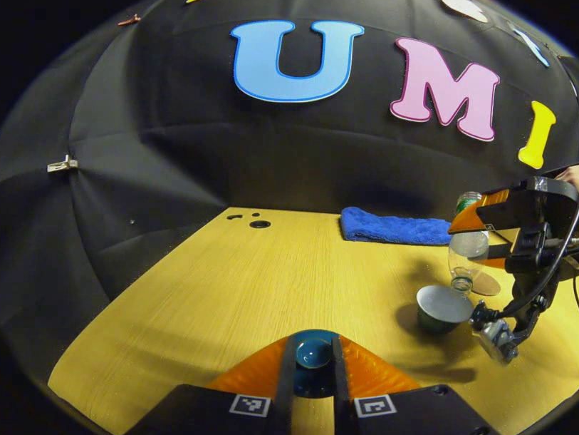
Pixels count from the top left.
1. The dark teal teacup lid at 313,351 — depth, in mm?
Approximately 112 mm.
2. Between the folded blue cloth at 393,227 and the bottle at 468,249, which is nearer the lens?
The bottle.
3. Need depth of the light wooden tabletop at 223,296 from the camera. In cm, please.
Approximately 29.0 cm.
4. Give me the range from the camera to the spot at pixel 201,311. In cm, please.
Approximately 25.2 cm.
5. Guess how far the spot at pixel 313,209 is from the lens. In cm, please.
Approximately 66.3 cm.
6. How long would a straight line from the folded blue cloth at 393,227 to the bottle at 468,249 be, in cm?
Approximately 33.8 cm.
